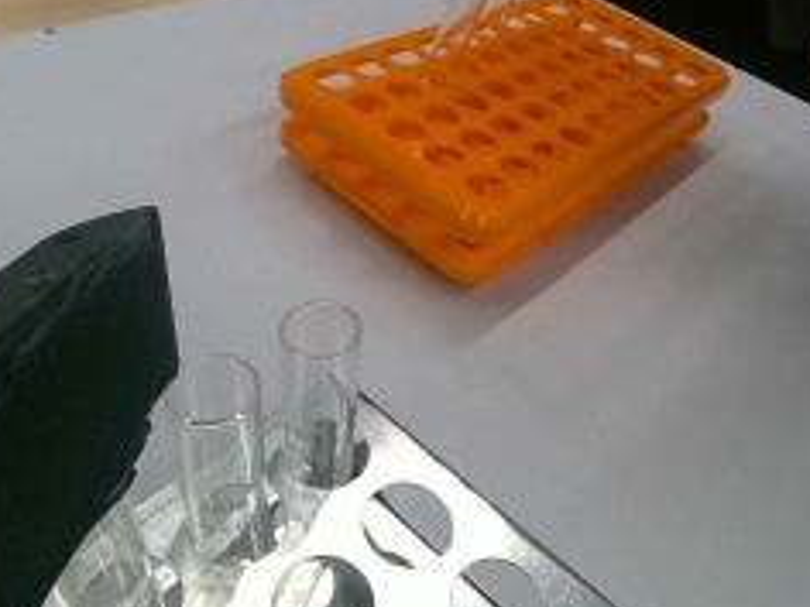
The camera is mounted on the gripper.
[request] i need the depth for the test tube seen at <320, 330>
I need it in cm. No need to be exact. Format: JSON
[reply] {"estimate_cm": 14}
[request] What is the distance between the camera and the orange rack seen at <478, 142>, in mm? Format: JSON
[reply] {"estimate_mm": 323}
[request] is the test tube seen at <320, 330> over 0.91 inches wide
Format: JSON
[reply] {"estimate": false}
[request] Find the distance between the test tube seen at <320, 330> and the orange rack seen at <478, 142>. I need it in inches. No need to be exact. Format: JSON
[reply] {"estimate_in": 8}
